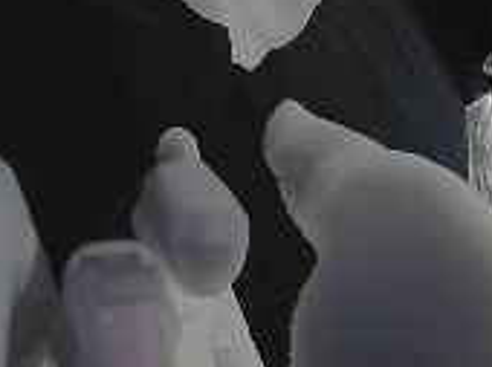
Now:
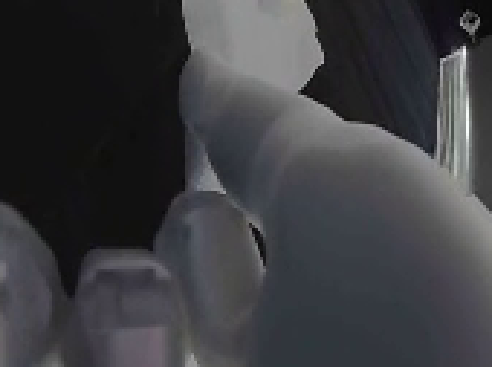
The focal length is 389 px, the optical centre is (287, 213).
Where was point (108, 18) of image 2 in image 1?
[135, 79]
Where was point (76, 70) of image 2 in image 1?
[105, 128]
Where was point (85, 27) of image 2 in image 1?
[112, 87]
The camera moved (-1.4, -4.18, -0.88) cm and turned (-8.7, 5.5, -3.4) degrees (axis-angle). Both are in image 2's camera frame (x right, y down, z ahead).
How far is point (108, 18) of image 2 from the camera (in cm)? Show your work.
Same point in image 1: (135, 79)
Lens distortion: too large to triangulate
Depth ~ 67.2 cm
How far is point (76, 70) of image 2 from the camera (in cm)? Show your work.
Same point in image 1: (105, 128)
Lens distortion: too large to triangulate
Depth ~ 62.1 cm
